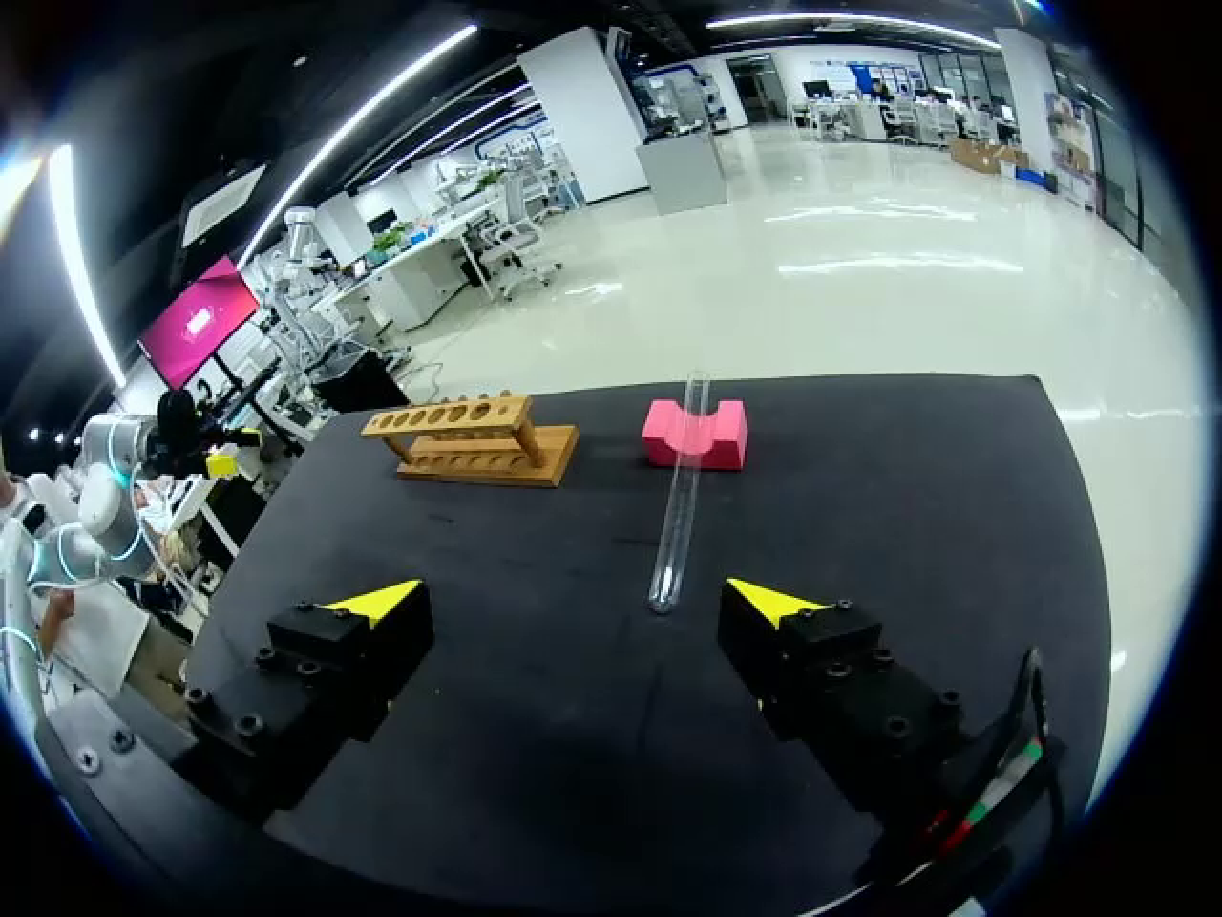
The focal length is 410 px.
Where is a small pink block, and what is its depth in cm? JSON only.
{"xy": [715, 444], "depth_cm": 29.7}
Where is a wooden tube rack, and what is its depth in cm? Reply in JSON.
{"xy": [482, 421], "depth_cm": 33.9}
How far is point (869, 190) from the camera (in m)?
2.415
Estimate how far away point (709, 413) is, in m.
0.360
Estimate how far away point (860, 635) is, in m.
0.064
